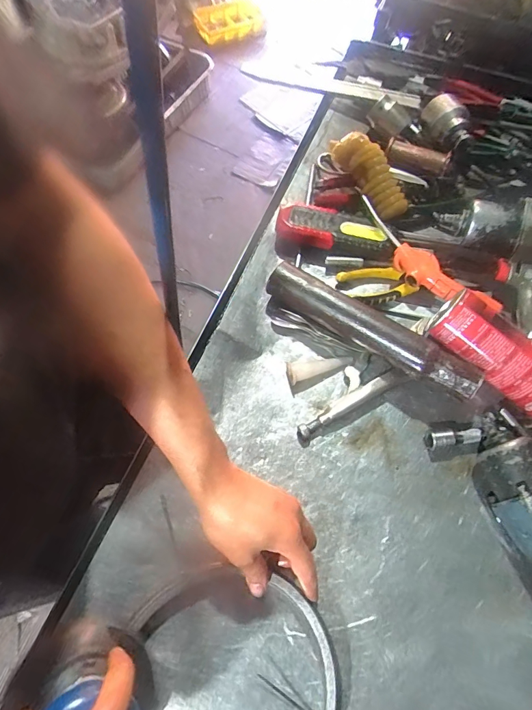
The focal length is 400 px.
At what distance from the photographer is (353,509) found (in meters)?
0.44

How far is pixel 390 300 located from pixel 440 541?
0.955 ft

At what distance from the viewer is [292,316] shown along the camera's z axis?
520 mm

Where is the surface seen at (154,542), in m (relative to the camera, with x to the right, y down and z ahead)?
(-0.114, 0.192, 0.410)

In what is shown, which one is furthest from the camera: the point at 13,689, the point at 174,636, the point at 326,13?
the point at 326,13

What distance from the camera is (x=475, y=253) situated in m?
0.55

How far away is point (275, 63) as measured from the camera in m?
0.65

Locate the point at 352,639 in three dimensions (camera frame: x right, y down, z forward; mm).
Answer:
(84, 275, 387)

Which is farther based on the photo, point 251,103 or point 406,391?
point 251,103

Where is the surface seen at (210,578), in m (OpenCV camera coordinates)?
(-0.056, 0.225, 0.405)

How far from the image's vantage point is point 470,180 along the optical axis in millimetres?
653

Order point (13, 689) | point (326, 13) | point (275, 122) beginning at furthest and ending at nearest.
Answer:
point (275, 122)
point (326, 13)
point (13, 689)

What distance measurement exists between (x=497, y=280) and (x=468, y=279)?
0.04m

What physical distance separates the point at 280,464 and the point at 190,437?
0.534ft

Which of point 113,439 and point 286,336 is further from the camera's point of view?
point 286,336

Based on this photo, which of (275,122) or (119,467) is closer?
(119,467)

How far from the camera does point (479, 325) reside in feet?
1.48

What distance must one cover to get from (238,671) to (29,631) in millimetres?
1006

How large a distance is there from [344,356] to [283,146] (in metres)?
1.79

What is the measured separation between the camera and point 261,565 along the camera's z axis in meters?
0.38

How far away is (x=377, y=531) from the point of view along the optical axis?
434mm

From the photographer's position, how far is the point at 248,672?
0.37 m

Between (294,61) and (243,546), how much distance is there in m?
0.67
